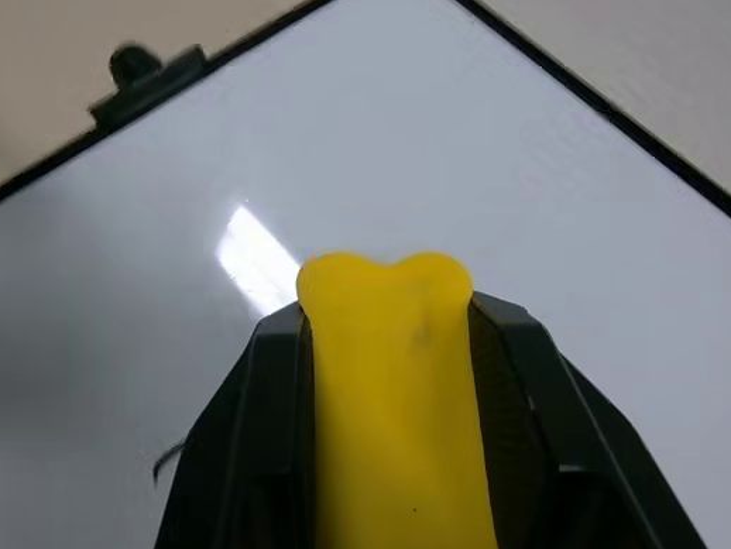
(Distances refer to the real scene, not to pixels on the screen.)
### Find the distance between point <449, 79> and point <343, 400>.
9.1 cm

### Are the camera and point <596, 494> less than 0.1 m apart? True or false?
True

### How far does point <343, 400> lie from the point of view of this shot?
9.0 cm

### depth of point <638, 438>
7.0 cm

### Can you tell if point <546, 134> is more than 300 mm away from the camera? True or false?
False

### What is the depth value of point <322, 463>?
8.6 cm

